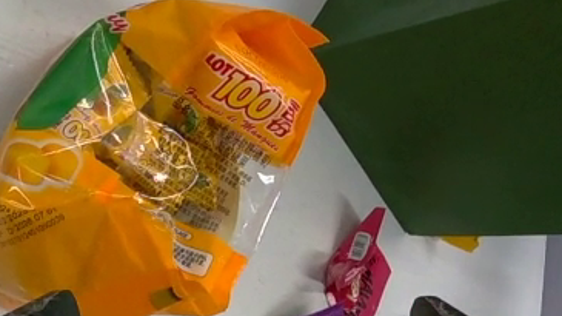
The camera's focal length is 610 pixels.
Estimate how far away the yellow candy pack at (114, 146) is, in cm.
26.3
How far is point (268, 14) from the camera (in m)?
0.248
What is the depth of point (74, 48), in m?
0.234
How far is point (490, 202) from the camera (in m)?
0.463
